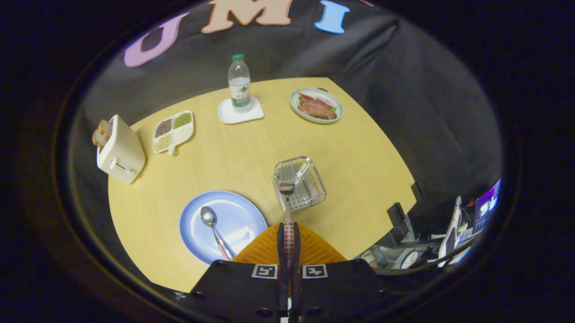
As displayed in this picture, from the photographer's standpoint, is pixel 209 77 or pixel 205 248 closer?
pixel 205 248

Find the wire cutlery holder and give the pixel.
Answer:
[300, 183]

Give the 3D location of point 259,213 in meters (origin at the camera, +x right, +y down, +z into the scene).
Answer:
(-0.061, 0.105, 0.275)

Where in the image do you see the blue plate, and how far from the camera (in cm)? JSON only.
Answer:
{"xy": [225, 224], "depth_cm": 27.4}

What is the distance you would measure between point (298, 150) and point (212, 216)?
0.290 metres

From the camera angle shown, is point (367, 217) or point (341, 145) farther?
point (341, 145)

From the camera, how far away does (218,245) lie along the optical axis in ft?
0.792

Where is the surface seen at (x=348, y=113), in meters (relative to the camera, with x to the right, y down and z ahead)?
(0.237, -0.254, 0.529)

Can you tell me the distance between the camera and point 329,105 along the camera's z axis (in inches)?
19.37

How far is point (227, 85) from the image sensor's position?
0.522m

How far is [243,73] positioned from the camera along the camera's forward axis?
0.293 meters

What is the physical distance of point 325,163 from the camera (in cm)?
39.4

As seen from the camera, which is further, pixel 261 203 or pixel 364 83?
pixel 364 83

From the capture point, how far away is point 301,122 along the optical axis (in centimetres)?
45.8

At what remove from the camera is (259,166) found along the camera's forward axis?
1.184 feet

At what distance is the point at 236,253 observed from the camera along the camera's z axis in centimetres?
24.7

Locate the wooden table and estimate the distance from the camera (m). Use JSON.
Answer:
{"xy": [359, 152], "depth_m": 0.432}

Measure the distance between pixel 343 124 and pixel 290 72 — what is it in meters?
0.417

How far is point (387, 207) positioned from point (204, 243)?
48.8 centimetres

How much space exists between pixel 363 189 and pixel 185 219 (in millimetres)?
453

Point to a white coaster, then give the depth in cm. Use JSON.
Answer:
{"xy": [240, 111], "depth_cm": 41.6}
